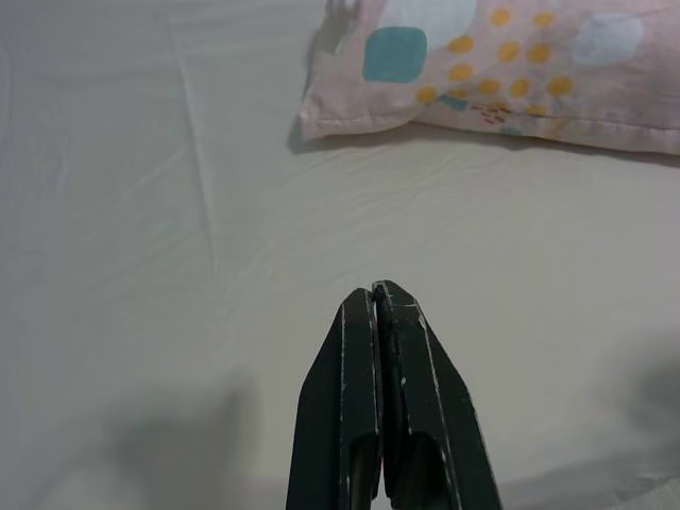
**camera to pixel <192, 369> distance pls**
34.5 cm

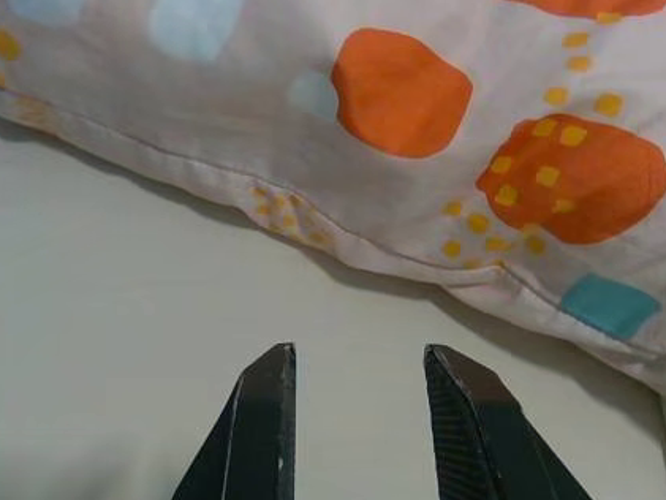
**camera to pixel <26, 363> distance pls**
29.6 cm

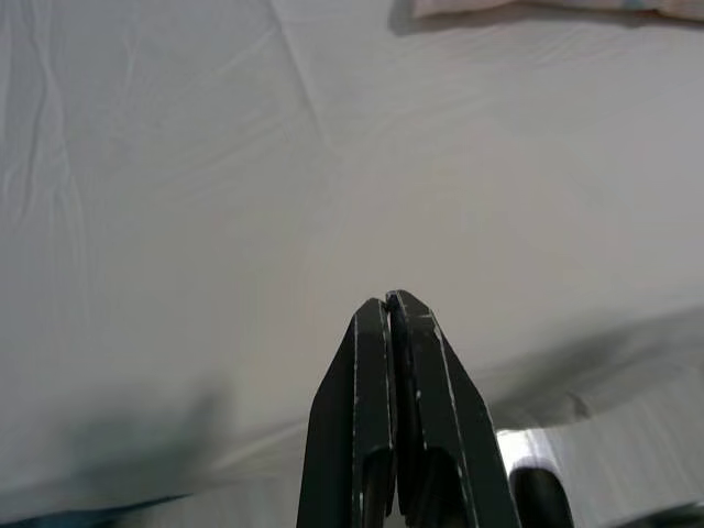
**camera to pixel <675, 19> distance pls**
38.4 cm

